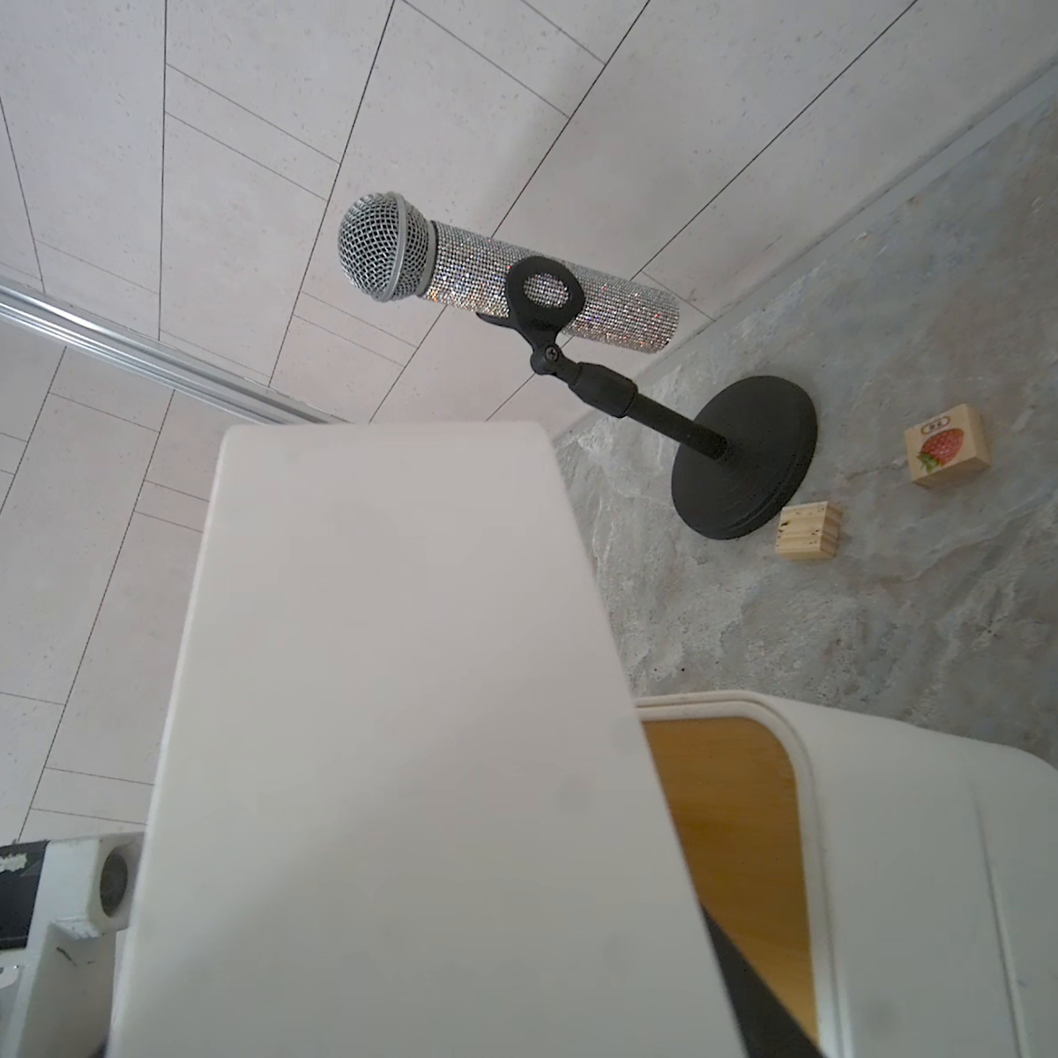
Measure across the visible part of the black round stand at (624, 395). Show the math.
Actual span ≈ 19.7 cm
Edge pixels: (530, 347), (798, 485)
Apparent span = √((798 − 530)² + (485 − 347)²) = 301 px
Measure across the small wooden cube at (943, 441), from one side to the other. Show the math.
Actual span ≈ 3.2 cm
Edge pixels: (935, 417), (956, 479)
Apparent span = √((956 − 935)² + (479 − 417)²) = 65 px
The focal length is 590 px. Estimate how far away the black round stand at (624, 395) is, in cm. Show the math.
Depth = focal length × actual span ÷ apparent span = 590 × 19.7 ÷ 301 = 38.6 cm
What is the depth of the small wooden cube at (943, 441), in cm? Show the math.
Depth = focal length × actual span ÷ apparent span = 590 × 3.2 ÷ 65 = 29.0 cm
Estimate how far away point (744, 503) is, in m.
0.41
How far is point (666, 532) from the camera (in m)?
0.49
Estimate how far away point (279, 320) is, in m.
0.65
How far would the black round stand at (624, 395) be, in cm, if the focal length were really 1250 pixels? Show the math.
Depth = focal length × actual span ÷ apparent span = 1250 × 19.7 ÷ 301 = 81.8 cm
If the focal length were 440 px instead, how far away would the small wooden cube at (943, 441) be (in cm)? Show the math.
Depth = focal length × actual span ÷ apparent span = 440 × 3.2 ÷ 65 = 21.7 cm
